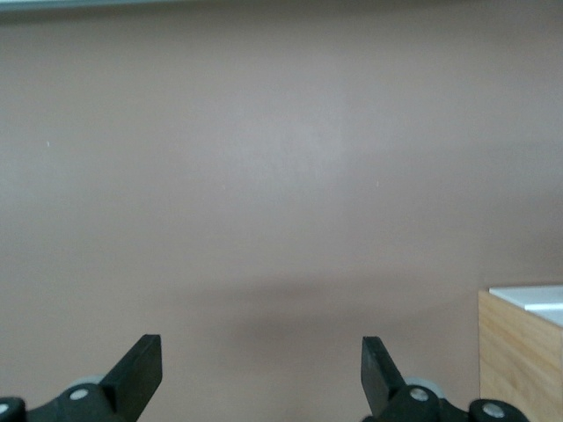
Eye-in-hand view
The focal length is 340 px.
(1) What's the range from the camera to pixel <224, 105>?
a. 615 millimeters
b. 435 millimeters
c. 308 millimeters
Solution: a. 615 millimeters
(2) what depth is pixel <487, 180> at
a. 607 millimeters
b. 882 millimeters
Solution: a. 607 millimeters
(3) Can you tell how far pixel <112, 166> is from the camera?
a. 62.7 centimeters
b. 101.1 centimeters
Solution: a. 62.7 centimeters
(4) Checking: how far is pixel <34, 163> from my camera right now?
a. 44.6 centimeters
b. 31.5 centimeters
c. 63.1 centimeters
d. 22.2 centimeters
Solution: c. 63.1 centimeters
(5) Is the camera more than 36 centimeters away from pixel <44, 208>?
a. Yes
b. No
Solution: a. Yes
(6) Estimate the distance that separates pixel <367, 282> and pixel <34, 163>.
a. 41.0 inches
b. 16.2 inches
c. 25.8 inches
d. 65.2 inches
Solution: c. 25.8 inches
